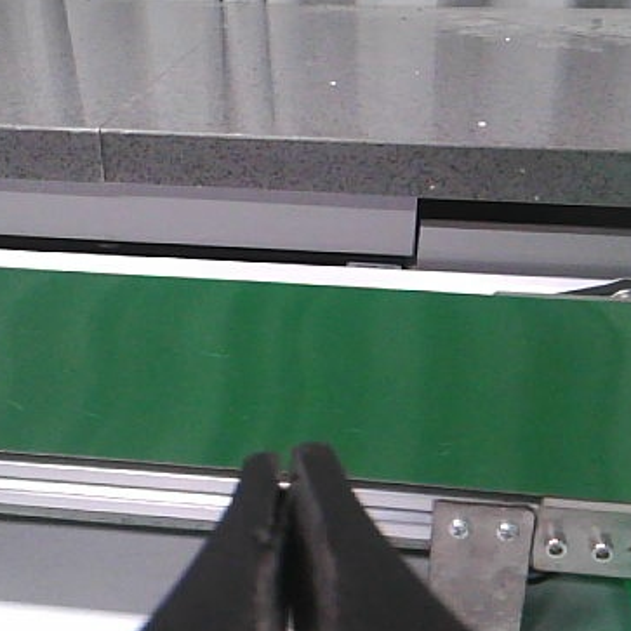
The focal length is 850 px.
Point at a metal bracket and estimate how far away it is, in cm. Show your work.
Position in the image: (480, 538)
Opposite edges: (430, 574), (525, 581)
Apparent size = √((525 − 430)² + (581 − 574)²) = 95 px
True size ≈ 3.3 cm
Depth = focal length × true size ÷ apparent size = 850 × 3.3 ÷ 95 = 29.5 cm
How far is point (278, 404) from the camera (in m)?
0.343
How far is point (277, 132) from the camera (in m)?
0.596
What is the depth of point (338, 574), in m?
0.082
